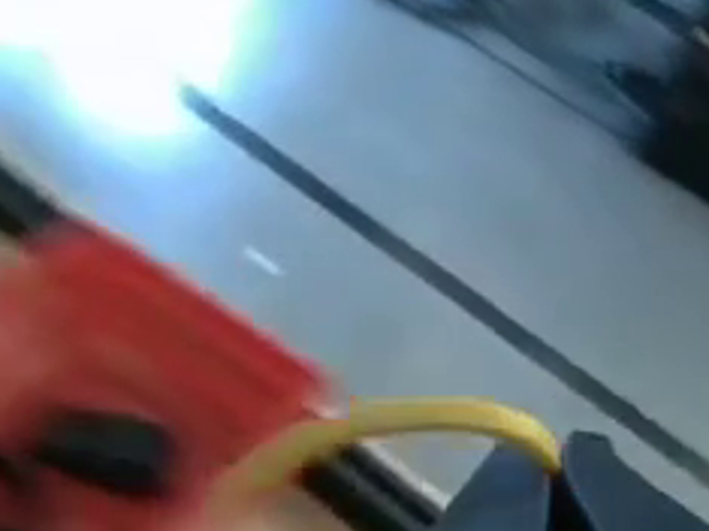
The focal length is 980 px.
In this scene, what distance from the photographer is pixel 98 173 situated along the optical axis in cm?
195.6

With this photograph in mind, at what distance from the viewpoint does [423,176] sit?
233.5 cm

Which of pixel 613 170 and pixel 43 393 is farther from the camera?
pixel 613 170

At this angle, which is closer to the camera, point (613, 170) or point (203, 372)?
point (203, 372)

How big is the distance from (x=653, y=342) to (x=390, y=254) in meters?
0.612

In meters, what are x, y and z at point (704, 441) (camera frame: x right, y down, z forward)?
(0.702, 0.353, 1.883)

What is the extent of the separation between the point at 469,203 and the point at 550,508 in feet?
7.351

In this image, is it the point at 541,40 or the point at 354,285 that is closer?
the point at 354,285

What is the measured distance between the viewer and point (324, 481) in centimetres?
37.4

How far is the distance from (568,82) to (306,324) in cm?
162.6

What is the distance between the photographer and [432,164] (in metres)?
2.397

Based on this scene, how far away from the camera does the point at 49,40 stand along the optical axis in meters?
2.292

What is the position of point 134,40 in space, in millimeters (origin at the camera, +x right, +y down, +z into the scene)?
(-510, -528, 2410)

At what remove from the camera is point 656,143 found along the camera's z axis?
9.124 feet

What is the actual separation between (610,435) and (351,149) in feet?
3.051

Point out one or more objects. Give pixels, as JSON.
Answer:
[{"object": "yellow rubber band", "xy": [402, 417]}]

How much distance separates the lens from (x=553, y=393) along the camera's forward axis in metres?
1.858

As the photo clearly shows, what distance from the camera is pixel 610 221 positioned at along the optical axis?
2.454 m
